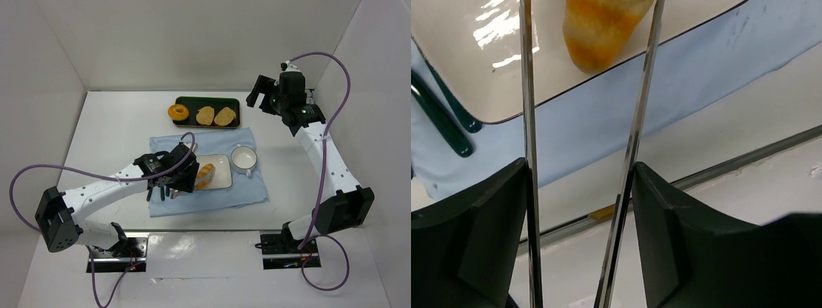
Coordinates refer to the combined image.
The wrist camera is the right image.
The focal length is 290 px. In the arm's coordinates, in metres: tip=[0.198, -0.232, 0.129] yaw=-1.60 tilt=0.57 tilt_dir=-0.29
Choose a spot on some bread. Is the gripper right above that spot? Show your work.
Bread: pixel (605, 8)
Where the gripper would land: (563, 110)
Gap right in the picture ≈ 0.026 m
Gap up in the picture ≈ 0.079 m
Picture right, in the arm's axes = (cos(yaw), sin(yaw)) = (cos(-1.60), sin(-1.60)) = (-0.029, -1.000)
Picture up, in the arm's axes = (-sin(yaw), cos(yaw)) = (1.000, -0.029)
Move = gap right × picture right + gap up × picture up = 0.026 × (-0.029, -1.000) + 0.079 × (1.000, -0.029) = (0.078, -0.028) m
Goal = tip + move = (0.198, -0.232) + (0.078, -0.028) = (0.276, -0.260) m
Length of the move = √(0.078² + (-0.028)²) = 0.083 m
Lined up (within 0.02 m)? 0.083 ≥ 0.02, so no
